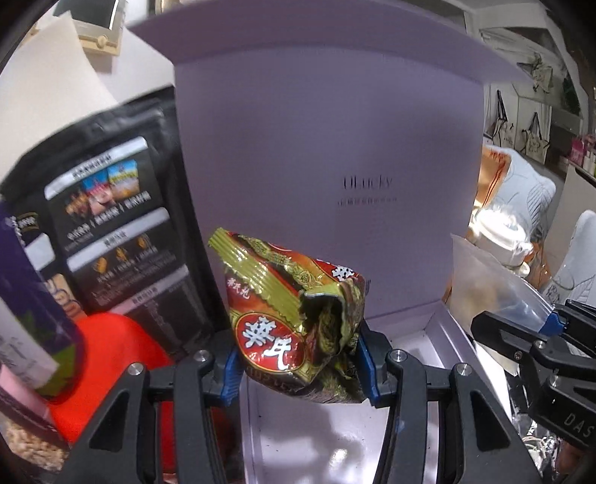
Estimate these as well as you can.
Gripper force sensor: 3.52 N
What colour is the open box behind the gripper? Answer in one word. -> Purple
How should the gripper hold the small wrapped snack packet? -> Gently, to avoid crushing it
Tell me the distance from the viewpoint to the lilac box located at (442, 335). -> The camera is 209 mm from the lilac box located at (442, 335).
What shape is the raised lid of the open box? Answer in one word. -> Rectangular
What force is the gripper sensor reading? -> 3.52 N
